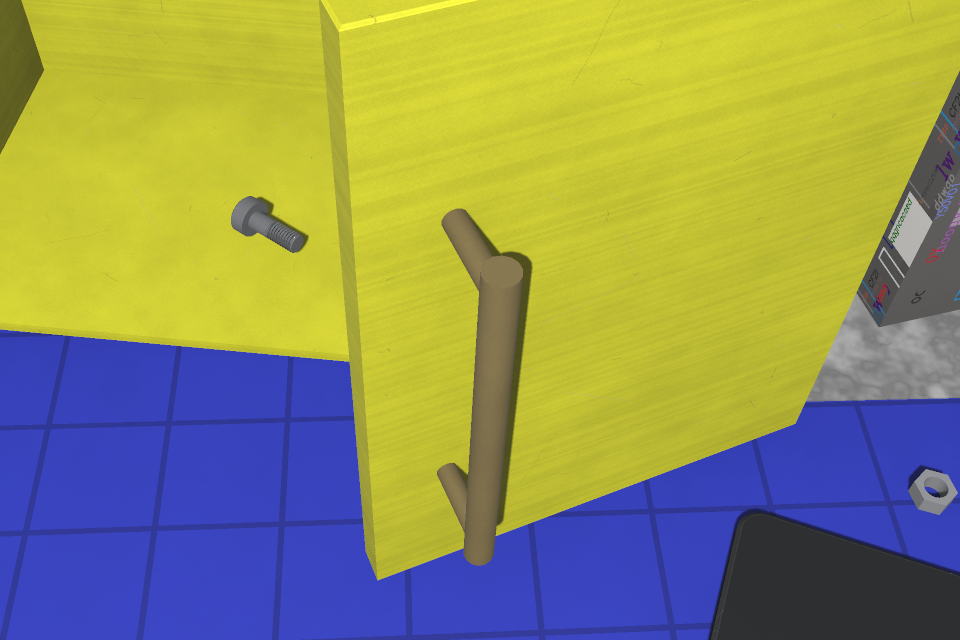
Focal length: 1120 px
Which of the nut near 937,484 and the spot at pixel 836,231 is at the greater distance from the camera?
The nut near 937,484.
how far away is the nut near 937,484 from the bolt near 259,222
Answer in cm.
~33.7 centimetres.
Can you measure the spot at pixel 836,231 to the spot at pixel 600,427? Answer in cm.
~11.4 centimetres.
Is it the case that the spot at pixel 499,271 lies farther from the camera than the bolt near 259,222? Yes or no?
No.
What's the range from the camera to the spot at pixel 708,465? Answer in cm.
~49.6 centimetres.
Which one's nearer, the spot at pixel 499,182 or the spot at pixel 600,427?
The spot at pixel 499,182.
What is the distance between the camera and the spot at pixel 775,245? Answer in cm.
~38.5 centimetres.
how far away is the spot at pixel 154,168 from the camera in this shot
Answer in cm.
~59.1 centimetres.
